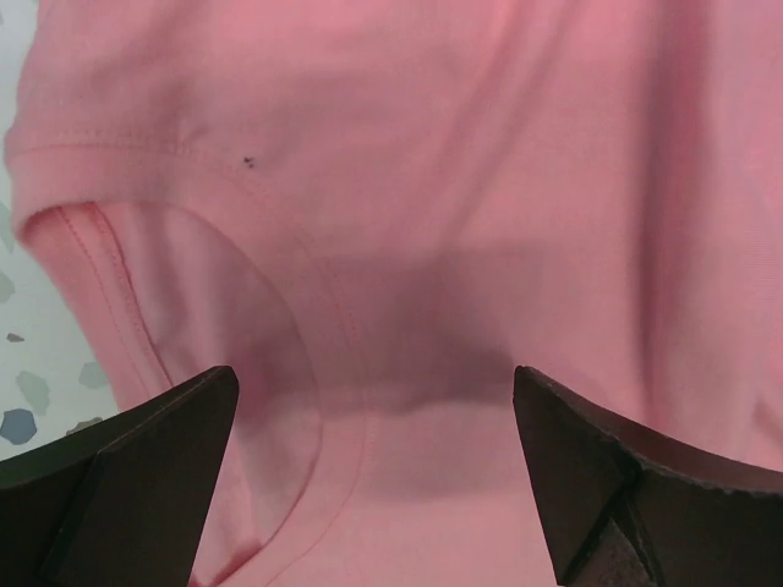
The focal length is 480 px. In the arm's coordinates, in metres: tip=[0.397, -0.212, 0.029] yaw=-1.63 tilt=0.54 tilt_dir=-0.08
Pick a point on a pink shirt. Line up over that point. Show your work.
Pink shirt: at (373, 204)
Where the gripper would land: (374, 355)
Error right in the picture ≈ 0.000 m
Error up in the picture ≈ 0.051 m
Picture right, in the arm's axes = (cos(yaw), sin(yaw)) = (cos(-1.63), sin(-1.63)) = (-0.059, -0.998)
Picture up, in the arm's axes = (-sin(yaw), cos(yaw)) = (0.998, -0.059)
Move = error right × picture right + error up × picture up = 0.000 × (-0.059, -0.998) + 0.051 × (0.998, -0.059) = (0.051, -0.003) m
New position = tip + move = (0.397, -0.212) + (0.051, -0.003) = (0.448, -0.215) m
Length of the move = √(0.051² + (-0.003)²) = 0.051 m
Already lined up (within 0.02 m)? 0.051 ≥ 0.02, so no
